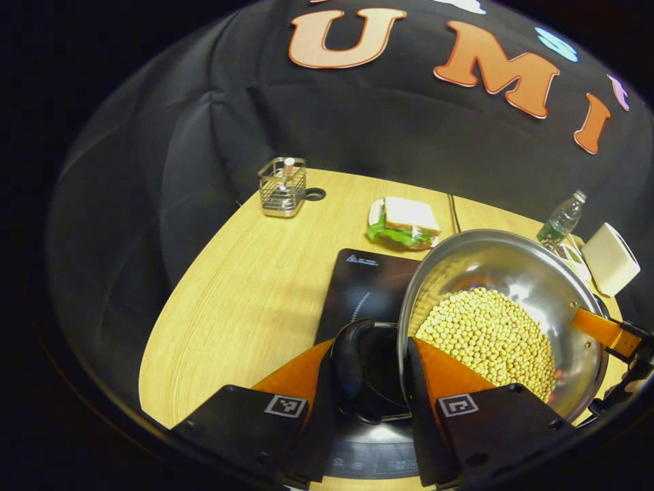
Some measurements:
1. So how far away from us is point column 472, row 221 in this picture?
About 476 mm.
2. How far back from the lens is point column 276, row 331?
It's 262 mm away.
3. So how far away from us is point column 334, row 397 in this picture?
Roughly 74 mm from the viewpoint.
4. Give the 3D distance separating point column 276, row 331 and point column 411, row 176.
The distance is about 595 mm.
